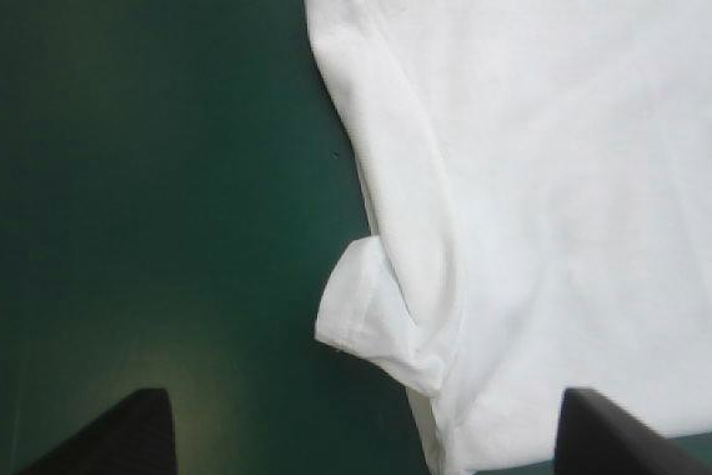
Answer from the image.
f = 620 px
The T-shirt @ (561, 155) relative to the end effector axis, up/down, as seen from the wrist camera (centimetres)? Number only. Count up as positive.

+1.7

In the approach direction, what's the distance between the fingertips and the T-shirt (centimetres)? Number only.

20.1

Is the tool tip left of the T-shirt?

Yes

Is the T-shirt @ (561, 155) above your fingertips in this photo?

Yes

